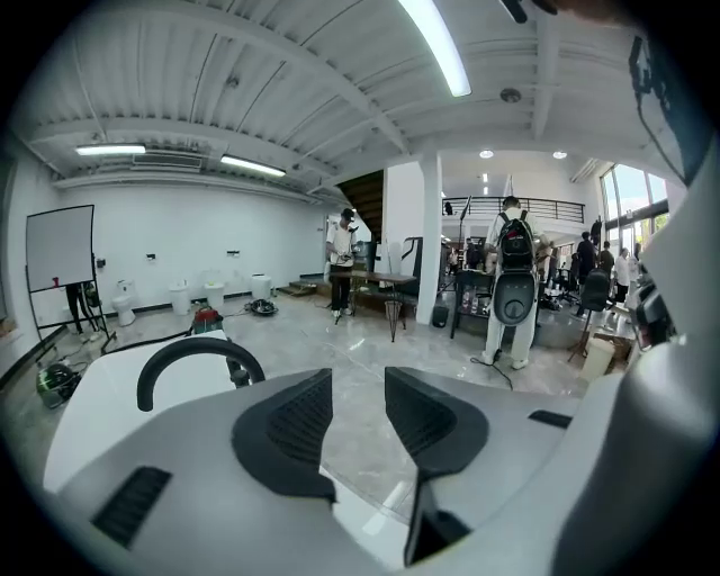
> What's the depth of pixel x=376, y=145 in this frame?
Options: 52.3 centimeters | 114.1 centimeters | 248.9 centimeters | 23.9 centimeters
248.9 centimeters
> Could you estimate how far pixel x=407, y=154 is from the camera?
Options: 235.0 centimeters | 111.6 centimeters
235.0 centimeters
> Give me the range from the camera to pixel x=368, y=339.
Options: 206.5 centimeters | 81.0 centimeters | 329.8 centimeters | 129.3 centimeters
206.5 centimeters
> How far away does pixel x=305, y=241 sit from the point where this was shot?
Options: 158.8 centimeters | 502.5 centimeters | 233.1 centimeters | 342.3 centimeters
502.5 centimeters
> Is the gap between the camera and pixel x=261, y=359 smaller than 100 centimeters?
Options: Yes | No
No
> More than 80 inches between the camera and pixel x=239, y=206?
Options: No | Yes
Yes
